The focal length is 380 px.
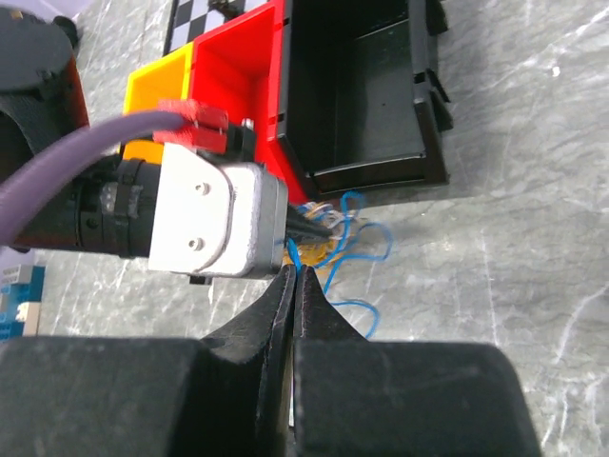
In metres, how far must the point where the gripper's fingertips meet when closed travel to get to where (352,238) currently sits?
0.183

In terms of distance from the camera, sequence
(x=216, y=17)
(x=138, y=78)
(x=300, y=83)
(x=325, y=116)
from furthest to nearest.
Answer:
(x=216, y=17) > (x=138, y=78) > (x=325, y=116) > (x=300, y=83)

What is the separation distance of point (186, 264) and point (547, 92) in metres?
0.277

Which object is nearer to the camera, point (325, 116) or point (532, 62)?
point (532, 62)

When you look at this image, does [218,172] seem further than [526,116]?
No

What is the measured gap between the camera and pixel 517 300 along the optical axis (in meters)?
0.255

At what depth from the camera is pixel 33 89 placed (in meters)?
0.132

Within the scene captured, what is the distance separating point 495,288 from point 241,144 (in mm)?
216

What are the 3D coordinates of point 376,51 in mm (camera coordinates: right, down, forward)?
(61, -165, 351)

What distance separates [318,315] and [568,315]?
8.73 inches

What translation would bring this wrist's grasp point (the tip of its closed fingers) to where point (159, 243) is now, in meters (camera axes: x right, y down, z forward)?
(-0.050, -0.012, -0.013)

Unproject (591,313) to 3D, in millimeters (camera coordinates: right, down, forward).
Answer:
(175, 54, 231)

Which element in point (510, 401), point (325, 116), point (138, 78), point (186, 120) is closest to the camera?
point (510, 401)

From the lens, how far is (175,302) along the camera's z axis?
45.2cm

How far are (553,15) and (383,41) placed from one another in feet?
0.446

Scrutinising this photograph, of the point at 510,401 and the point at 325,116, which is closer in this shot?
the point at 510,401

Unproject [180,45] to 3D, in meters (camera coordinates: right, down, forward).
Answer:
(-0.181, -0.249, 0.510)

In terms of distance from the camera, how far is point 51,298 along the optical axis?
634 mm

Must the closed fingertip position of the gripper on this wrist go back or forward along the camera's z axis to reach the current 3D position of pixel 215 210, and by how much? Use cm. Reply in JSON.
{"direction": "back", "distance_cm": 2.1}

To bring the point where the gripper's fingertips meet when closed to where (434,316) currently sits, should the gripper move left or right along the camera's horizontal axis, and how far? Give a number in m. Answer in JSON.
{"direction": "right", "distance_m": 0.098}

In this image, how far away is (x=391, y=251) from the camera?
31.1 centimetres

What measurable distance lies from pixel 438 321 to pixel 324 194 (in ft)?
0.447

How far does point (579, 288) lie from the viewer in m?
0.236

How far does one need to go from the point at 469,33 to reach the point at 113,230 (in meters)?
0.307

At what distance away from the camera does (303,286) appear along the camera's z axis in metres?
0.116

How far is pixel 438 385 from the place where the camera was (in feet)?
0.101

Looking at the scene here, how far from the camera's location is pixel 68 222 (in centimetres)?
18.9
